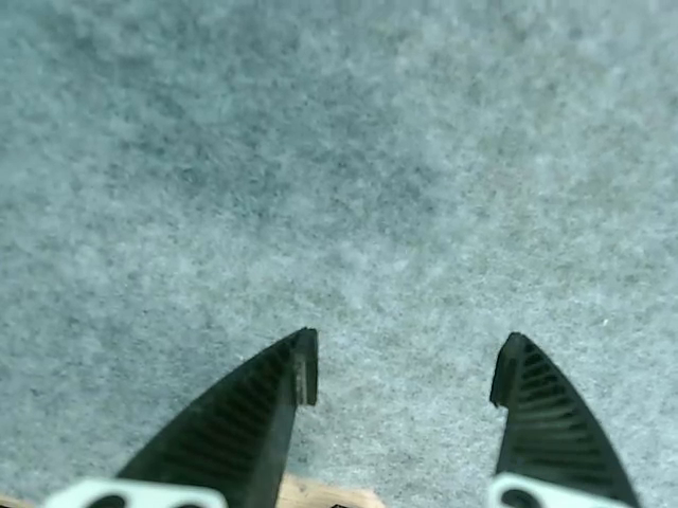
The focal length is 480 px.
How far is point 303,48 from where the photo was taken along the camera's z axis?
5.07 inches

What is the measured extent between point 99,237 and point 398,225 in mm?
91

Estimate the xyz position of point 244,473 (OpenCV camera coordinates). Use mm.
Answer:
(-18, 37, 81)

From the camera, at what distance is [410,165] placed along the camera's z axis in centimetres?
13.9

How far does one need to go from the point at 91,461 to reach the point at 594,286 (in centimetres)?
18.4

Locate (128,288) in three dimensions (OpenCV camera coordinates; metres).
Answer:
(-0.070, 0.011, 0.151)

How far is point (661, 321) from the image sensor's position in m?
0.157

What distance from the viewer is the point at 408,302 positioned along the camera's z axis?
153 mm

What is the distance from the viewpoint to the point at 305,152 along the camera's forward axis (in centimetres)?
13.8

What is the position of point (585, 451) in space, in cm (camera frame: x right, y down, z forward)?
(4.1, 3.4, 8.4)

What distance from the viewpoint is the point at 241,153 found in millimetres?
138

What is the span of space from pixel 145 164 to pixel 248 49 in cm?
4.4

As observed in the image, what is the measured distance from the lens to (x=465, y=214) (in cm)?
14.4

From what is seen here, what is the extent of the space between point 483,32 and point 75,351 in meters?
0.158

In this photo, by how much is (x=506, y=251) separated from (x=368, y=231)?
0.044 m

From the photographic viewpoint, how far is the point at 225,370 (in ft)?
0.530

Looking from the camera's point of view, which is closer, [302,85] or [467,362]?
[302,85]

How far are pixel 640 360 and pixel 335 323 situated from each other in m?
0.104

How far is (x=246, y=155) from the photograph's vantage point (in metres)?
0.138

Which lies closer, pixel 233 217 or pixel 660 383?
pixel 233 217

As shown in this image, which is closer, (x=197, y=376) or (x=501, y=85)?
(x=501, y=85)
